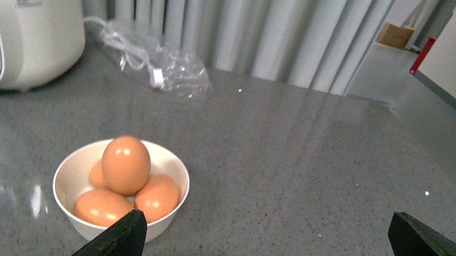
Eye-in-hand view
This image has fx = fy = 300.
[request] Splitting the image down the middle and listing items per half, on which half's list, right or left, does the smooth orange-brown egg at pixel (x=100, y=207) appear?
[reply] left
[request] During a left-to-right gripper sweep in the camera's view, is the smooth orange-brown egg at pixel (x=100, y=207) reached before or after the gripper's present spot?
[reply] before
